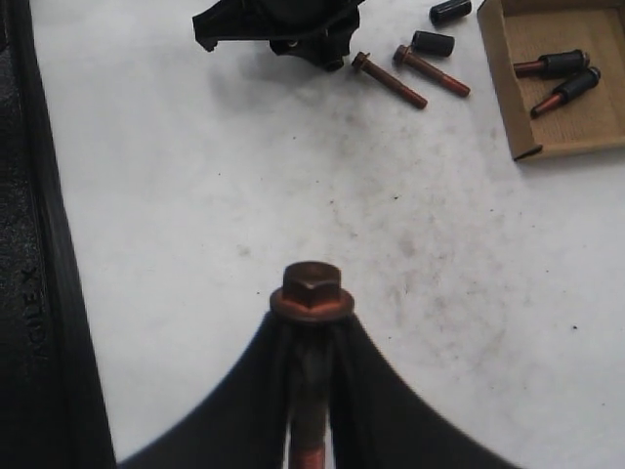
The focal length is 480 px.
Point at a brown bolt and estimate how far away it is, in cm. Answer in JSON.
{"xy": [361, 63], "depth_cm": 40.4}
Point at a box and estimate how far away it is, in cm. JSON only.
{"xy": [521, 29], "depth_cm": 44.6}
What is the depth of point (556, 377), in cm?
39.0
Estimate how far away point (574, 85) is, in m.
0.423
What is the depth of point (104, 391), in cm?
34.4
